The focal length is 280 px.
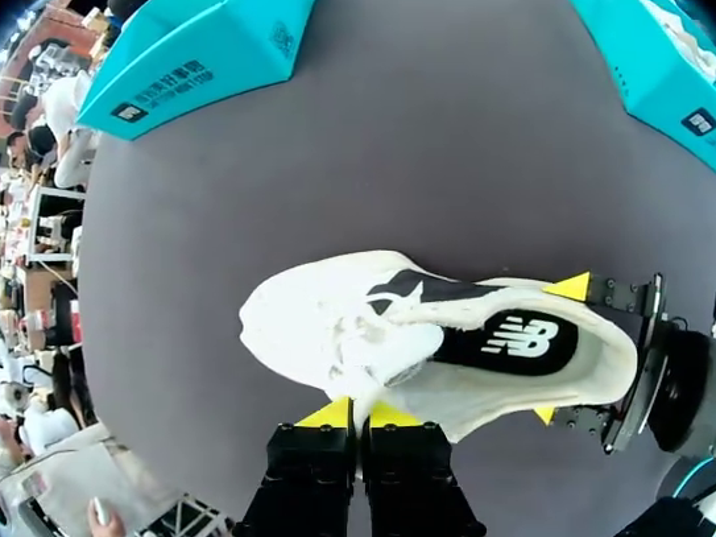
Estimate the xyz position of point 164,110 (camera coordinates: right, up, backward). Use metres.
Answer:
(-0.283, 0.240, -0.288)

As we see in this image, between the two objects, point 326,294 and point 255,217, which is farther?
point 255,217

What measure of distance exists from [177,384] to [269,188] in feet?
0.954

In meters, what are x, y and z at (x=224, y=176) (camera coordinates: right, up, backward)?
(-0.154, 0.110, -0.286)

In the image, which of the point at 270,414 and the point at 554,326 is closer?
the point at 554,326

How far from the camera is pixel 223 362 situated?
0.282 meters

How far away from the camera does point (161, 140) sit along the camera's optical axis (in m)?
0.326

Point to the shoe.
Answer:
[322, 345]

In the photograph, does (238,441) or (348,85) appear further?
(238,441)

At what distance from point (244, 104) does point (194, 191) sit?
12.5 cm

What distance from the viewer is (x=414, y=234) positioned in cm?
23.5

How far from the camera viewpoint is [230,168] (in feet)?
0.935

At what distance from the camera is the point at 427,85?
0.764 feet

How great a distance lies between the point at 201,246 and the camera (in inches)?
11.50

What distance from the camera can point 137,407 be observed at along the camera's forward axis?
33.6 centimetres

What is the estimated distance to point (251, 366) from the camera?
272 mm

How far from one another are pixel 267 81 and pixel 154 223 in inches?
9.65

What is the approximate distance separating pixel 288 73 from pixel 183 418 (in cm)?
47.6
